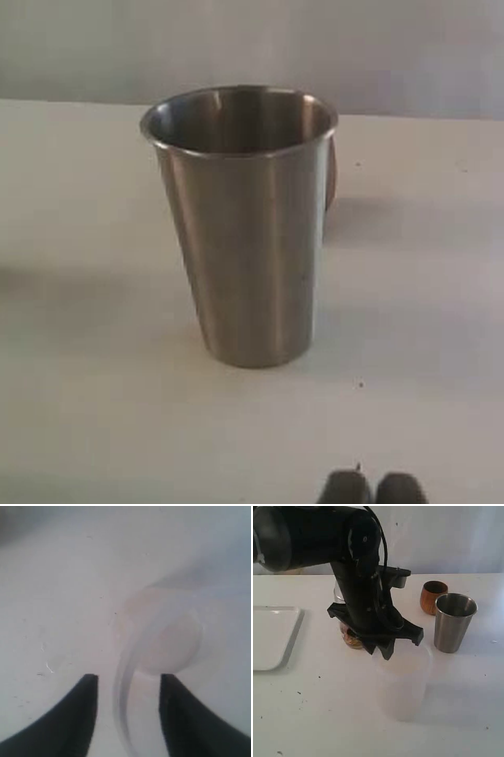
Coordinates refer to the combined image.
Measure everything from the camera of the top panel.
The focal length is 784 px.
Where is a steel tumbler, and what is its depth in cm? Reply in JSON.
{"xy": [246, 225], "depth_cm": 34.5}
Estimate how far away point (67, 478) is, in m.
0.343
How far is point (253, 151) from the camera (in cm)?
39.7
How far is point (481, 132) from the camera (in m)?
0.693
